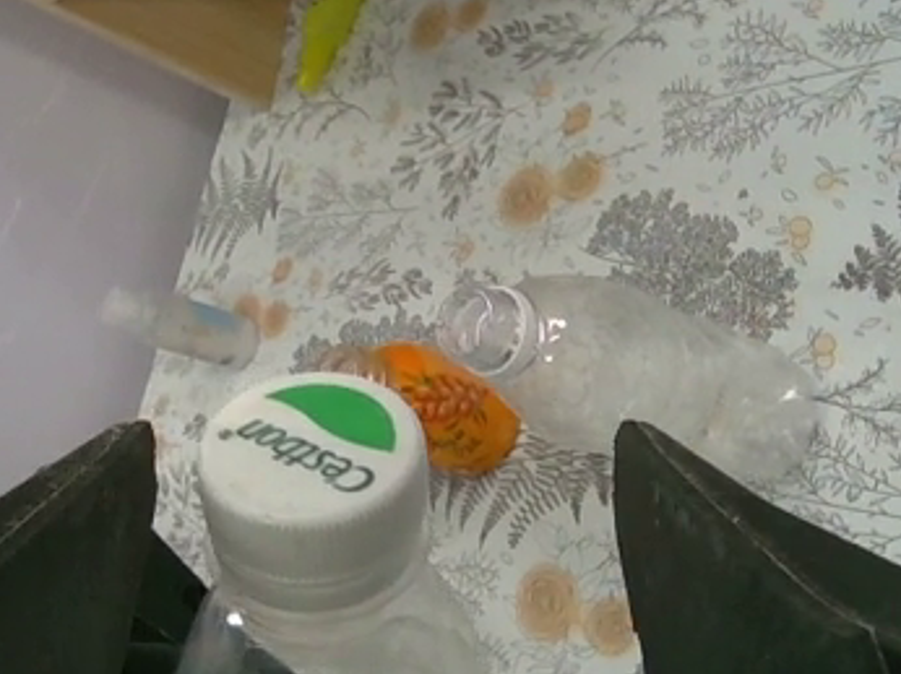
The side of the image the white cap seen at (313, 459) must move toward to reach the short orange bottle is the right.
The depth of the short orange bottle relative to the white cap seen at (313, 459), from the camera's perspective: farther.
